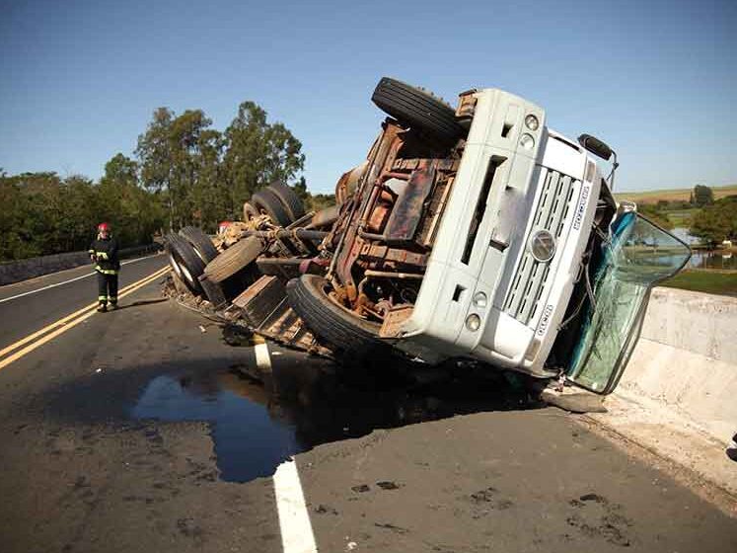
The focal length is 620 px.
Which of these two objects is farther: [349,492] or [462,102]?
[462,102]

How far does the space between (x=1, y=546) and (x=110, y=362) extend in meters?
4.41

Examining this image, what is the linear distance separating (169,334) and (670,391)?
6902 millimetres

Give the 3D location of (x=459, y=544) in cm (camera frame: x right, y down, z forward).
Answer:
(45, 134, 309)

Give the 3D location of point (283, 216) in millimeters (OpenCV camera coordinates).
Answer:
(-1390, -979, 10146)

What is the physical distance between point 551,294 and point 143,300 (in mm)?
10284

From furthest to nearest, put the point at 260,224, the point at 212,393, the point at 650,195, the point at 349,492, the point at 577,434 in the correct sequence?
the point at 650,195
the point at 260,224
the point at 212,393
the point at 577,434
the point at 349,492

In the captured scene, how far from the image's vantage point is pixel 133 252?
3985 cm

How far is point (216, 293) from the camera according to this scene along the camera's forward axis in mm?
8942

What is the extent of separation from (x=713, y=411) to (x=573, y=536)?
2.01 metres

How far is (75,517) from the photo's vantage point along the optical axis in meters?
3.40

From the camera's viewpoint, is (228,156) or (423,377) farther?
(228,156)

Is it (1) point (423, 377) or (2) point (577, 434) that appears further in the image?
(1) point (423, 377)

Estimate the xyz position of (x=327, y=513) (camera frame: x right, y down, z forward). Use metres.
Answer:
(-0.23, 1.31, 3.43)

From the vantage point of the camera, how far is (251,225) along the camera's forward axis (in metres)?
10.4

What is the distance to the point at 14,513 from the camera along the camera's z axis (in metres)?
3.47

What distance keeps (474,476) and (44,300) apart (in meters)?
12.5

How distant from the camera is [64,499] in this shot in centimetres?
364

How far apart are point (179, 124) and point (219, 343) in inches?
2552

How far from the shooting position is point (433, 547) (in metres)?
3.06

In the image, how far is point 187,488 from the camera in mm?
3799

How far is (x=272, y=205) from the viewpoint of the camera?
10.2 m

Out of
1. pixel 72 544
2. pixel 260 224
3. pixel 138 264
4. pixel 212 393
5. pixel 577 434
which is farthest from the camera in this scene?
pixel 138 264
